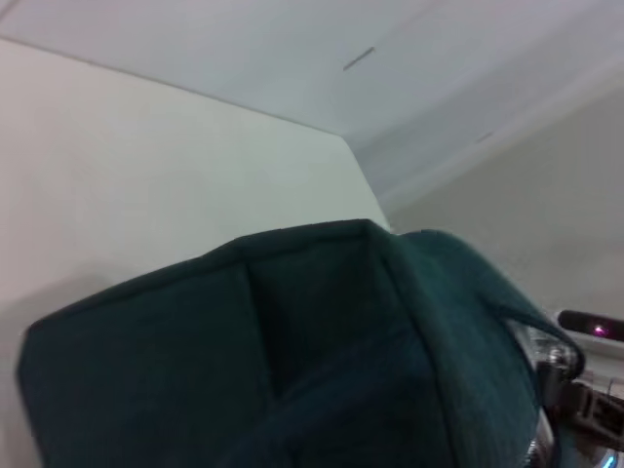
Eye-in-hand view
The scene depth at the surface at 418,204 is 56.7 in.
The surface at 370,54 and the surface at 418,204 sit about 32.8 in from each other.
The picture puts the surface at 623,262 at a depth of 52.2 in.
